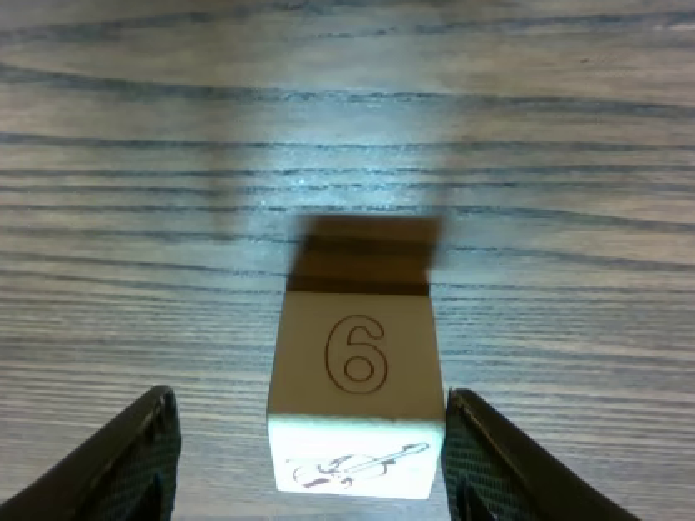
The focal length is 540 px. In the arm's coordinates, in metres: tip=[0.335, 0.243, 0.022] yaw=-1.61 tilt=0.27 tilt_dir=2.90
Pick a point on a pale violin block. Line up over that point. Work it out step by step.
Pale violin block: at (354, 395)
Spot straight below the gripper: (306, 417)
Gap right in the image ≈ 0.008 m
Gap up in the image ≈ 0.004 m
Image right, in the arm's axes = (cos(yaw), sin(yaw)) = (cos(-1.61), sin(-1.61)) = (-0.039, -0.999)
Image up, in the arm's axes = (-sin(yaw), cos(yaw)) = (0.999, -0.039)
Move = gap right × image right + gap up × image up = 0.008 × (-0.039, -0.999) + 0.004 × (0.999, -0.039) = (0.004, -0.008) m
New position = tip + move = (0.335, 0.243) + (0.004, -0.008) = (0.339, 0.235) m
Distance to move = √(0.004² + (-0.008)²) = 0.009 m
Lined up already (within 0.02 m)? 0.009 < 0.02, so yes
